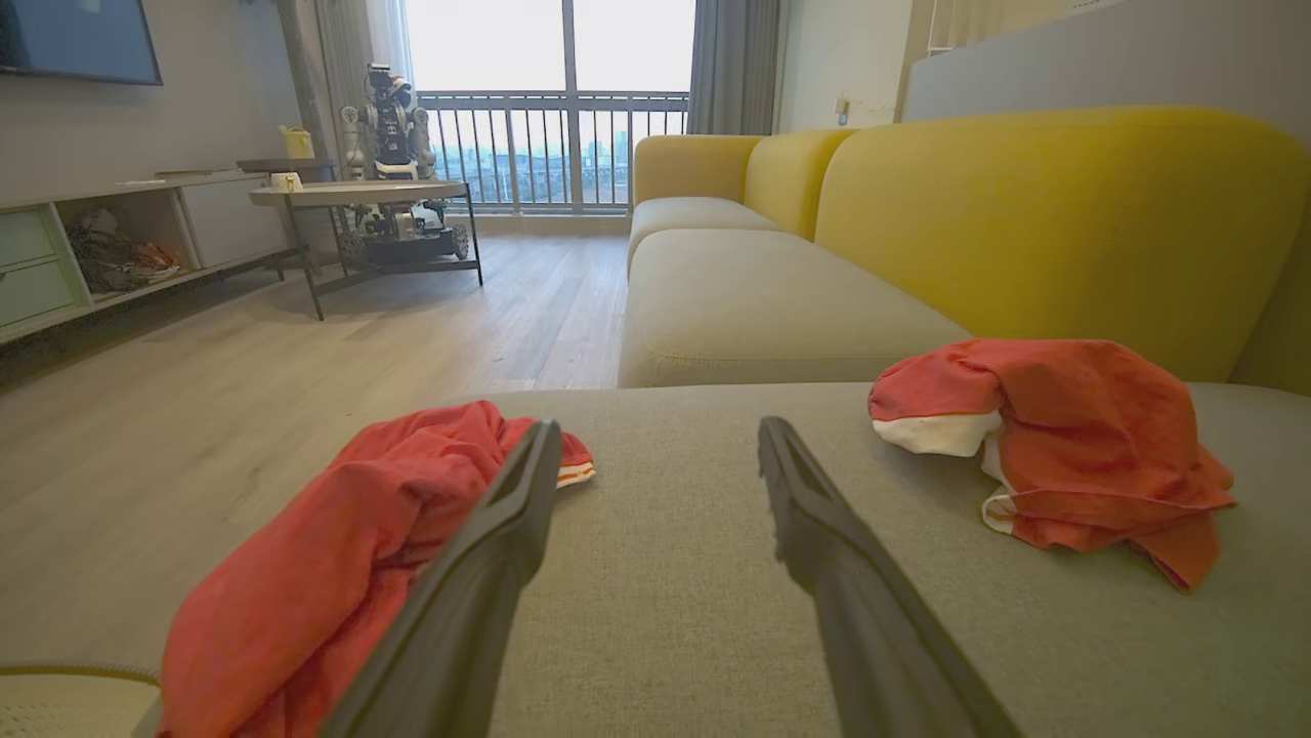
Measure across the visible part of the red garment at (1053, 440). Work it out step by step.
Physical size ≈ 13.0 cm
Edges: (1025, 539), (1083, 340)
Size in pixels = √((1083 − 1025)² + (539 − 340)²) = 207 px
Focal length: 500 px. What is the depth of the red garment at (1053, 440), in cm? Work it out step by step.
Depth = focal length × physical size / size in pixels = 500 × 13.0 / 207 = 31.4 cm
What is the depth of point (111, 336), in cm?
172.7
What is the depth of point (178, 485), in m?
0.992
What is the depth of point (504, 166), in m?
3.818
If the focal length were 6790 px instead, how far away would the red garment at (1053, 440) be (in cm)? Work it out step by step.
Depth = focal length × physical size / size in pixels = 6790 × 13.0 / 207 = 426.4 cm
